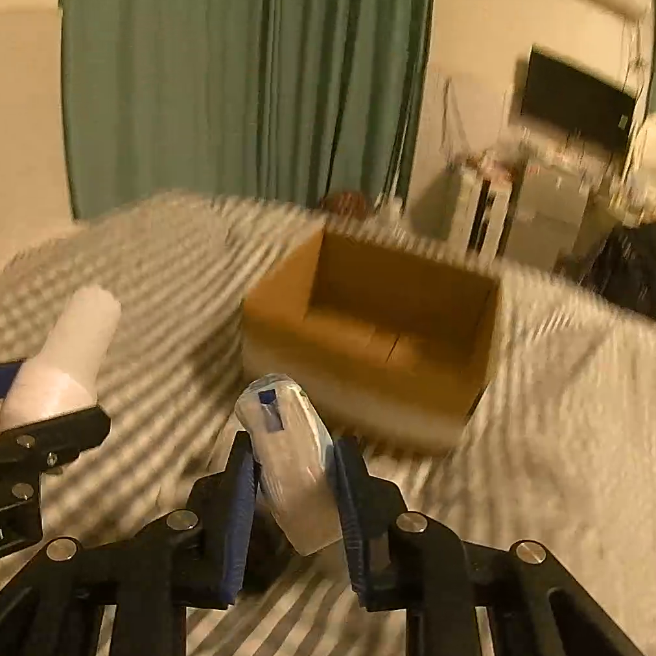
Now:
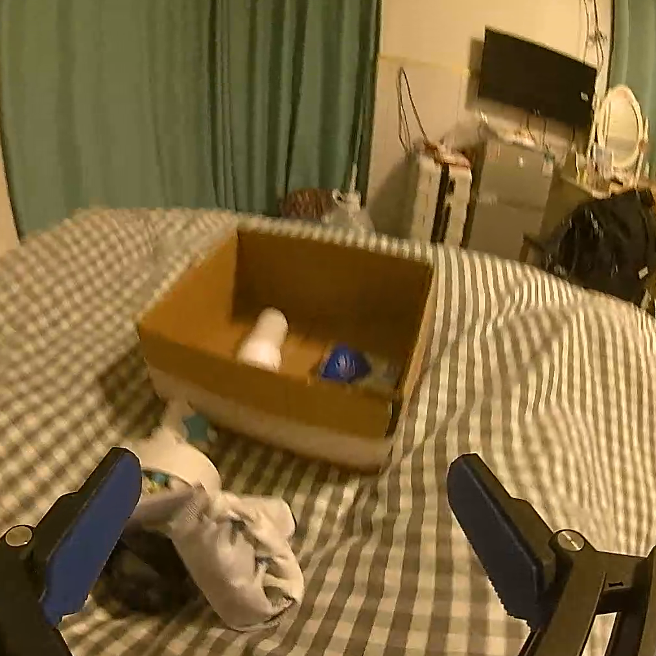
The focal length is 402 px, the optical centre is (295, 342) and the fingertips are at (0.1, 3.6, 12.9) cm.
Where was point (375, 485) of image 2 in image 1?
[447, 465]
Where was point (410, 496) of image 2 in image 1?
[482, 476]
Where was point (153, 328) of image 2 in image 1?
[258, 311]
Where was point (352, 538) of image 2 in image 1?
[434, 507]
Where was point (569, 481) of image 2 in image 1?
[603, 478]
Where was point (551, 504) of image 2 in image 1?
[590, 495]
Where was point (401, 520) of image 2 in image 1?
[478, 496]
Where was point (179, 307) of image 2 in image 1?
[278, 294]
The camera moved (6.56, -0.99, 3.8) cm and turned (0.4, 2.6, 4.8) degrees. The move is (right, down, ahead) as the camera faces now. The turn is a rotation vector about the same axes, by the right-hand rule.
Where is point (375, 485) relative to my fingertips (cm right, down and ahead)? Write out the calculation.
Match in image 1: (447, 465)
Lens distortion: too large to triangulate
Estimated depth ≈ 29.7 cm
Right of the camera ≈ 6.3 cm
Down from the camera ≈ 11.2 cm
From the fingertips = (right, down, depth) - fingertips = (6.3, 11.2, 29.7) - (0.1, 3.6, 12.9) = (6.2, 7.6, 16.8) cm
Would closing now pinch that exact spot? no
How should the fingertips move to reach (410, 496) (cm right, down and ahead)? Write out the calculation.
Match in image 1: (482, 476)
Lens distortion: too large to triangulate
Estimated depth ≈ 26.4 cm
Right of the camera ≈ 8.2 cm
Down from the camera ≈ 11.0 cm
From the fingertips = (right, down, depth) - fingertips = (8.2, 11.0, 26.4) - (0.1, 3.6, 12.9) = (8.1, 7.4, 13.5) cm
Would closing now pinch that exact spot? no
